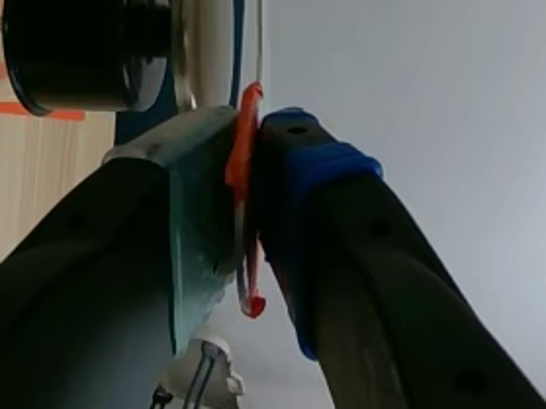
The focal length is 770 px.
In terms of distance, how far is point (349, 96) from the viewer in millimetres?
1429

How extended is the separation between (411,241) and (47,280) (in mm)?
41

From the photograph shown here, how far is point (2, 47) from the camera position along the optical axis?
0.154 m

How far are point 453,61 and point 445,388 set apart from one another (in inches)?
52.22

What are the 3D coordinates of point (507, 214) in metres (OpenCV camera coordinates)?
(0.518, 0.021, 1.674)

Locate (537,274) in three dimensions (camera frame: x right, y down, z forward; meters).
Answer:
(0.647, 0.172, 1.866)

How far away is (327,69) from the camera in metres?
1.381

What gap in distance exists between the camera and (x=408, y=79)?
137.5 centimetres

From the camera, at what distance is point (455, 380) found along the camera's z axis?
0.069m

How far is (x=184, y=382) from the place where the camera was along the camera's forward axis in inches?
89.91

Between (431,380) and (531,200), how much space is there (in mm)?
1646

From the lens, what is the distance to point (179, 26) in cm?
14.5

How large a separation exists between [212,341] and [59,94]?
2.015 m

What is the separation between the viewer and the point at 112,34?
152 millimetres

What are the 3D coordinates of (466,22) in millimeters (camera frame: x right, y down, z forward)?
(329, -308, 1259)

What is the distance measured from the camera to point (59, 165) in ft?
1.573
